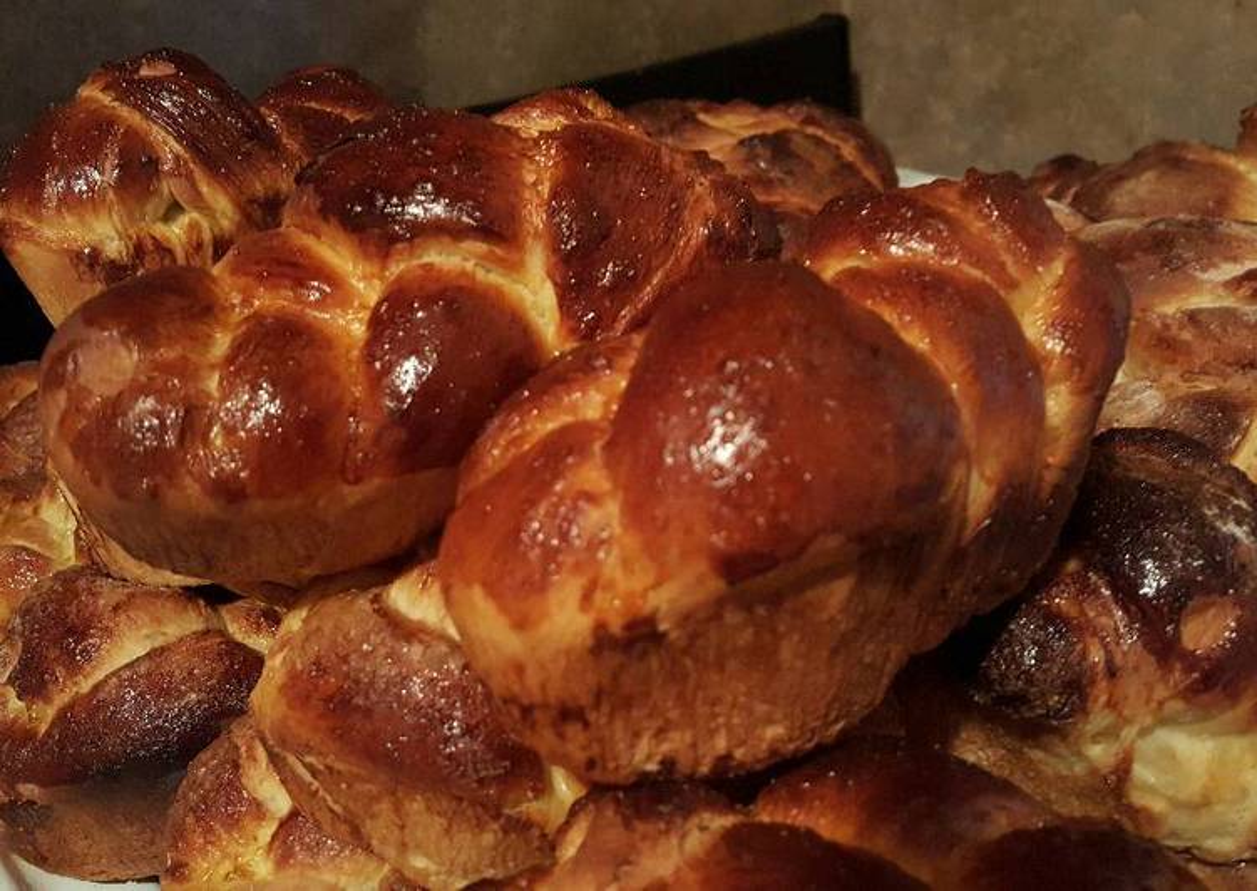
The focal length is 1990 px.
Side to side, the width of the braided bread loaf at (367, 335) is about 9.1 centimeters.
